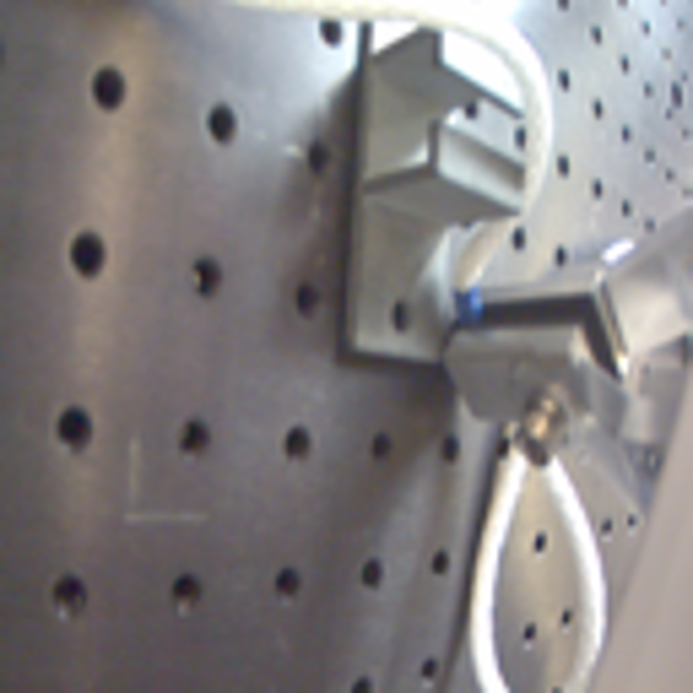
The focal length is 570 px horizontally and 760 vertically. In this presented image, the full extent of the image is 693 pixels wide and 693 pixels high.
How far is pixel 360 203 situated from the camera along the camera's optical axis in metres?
0.132

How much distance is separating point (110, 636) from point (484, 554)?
0.346ft

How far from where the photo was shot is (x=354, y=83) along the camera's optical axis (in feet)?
0.437

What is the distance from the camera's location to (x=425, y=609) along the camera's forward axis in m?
0.153

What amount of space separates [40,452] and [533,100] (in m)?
0.118

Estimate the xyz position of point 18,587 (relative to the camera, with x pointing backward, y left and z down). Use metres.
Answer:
(-0.090, 0.062, 0.033)

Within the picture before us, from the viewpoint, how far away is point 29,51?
3.49 inches

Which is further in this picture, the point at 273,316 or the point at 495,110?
the point at 495,110

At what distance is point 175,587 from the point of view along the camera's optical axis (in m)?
0.116

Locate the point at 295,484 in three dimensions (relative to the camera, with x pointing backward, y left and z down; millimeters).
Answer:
(-126, 13, 23)

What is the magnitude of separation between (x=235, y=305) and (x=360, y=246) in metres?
0.032

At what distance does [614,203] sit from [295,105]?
149 mm

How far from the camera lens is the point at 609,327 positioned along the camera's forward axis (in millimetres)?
110

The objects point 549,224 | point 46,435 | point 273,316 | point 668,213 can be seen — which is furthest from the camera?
point 668,213

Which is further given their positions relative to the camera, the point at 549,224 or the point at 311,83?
the point at 549,224

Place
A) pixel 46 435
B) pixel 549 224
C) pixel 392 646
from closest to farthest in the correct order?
1. pixel 46 435
2. pixel 392 646
3. pixel 549 224

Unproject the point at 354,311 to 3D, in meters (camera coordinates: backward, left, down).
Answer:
(-0.131, -0.001, -0.007)

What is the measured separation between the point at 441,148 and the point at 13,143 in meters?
0.083

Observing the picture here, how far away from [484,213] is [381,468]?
0.175 feet

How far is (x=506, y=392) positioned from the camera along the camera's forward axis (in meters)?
0.125

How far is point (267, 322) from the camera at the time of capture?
0.121 meters

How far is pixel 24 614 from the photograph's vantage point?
91mm

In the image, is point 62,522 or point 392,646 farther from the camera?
point 392,646
